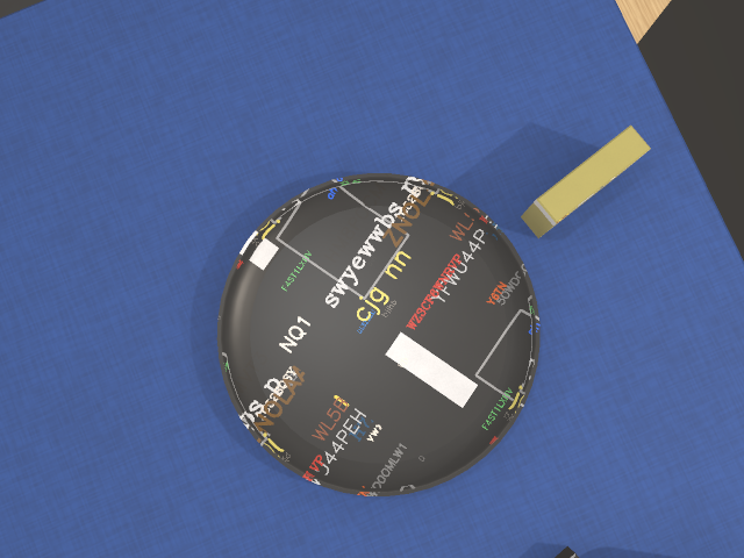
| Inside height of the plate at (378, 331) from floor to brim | 12 mm |
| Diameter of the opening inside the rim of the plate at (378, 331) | 165 mm |
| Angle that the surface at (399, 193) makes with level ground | 29 deg |
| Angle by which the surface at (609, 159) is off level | 0 deg |
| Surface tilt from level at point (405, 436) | 0 deg |
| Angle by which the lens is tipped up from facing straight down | 7 deg |
